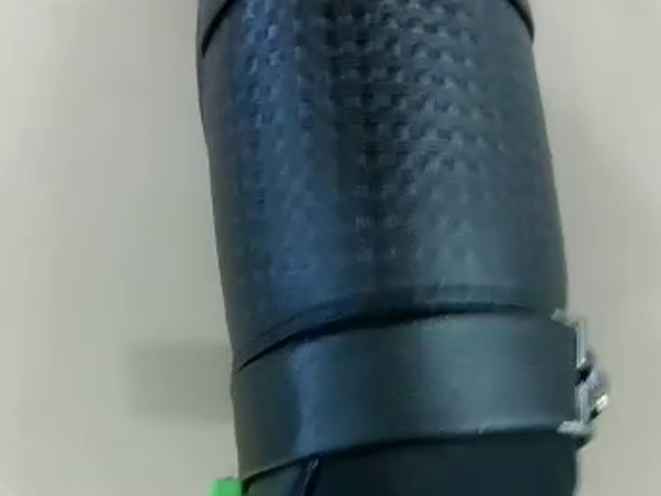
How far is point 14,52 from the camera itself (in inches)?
7.45

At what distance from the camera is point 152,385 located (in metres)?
0.22

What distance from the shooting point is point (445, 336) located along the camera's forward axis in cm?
10.8

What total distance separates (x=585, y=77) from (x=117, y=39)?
5.42 inches

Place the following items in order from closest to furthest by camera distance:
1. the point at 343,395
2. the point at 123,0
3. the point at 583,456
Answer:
the point at 343,395 < the point at 123,0 < the point at 583,456

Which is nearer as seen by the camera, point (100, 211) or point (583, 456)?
point (100, 211)

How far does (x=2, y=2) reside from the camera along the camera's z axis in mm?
185

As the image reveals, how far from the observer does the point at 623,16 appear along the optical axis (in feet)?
0.63

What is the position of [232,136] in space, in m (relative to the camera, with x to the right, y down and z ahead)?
(-0.018, -0.021, 0.129)

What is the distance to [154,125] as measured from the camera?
7.76 inches

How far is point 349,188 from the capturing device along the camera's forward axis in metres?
0.12

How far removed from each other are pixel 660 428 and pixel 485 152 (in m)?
0.16

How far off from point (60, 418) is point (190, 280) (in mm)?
70

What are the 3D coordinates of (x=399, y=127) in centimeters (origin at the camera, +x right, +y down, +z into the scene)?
(1.2, -2.1, 11.8)

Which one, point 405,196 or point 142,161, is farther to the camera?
point 142,161

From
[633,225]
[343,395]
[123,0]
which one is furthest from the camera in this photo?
[633,225]

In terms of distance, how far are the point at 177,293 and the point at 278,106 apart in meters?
0.10

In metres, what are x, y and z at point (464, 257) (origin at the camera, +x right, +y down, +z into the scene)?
(0.022, 0.001, 0.113)

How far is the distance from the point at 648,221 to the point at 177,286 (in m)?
0.15

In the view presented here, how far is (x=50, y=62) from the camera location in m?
0.19

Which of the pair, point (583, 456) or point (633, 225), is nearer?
point (633, 225)

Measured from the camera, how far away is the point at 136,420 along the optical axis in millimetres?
221

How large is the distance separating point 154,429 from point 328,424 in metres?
0.13
